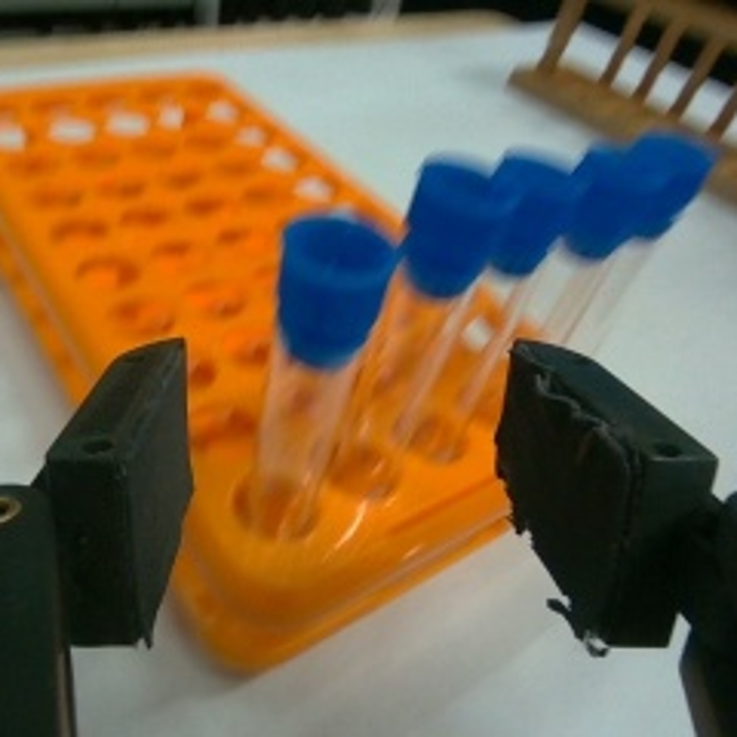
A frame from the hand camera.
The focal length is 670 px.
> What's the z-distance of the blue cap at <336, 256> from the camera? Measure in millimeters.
94 mm
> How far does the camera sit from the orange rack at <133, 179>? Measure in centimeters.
23.3 cm
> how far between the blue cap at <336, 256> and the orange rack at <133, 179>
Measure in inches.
6.3 in
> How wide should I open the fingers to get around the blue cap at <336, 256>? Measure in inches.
0.5 in
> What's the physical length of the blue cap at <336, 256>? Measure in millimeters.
21 mm
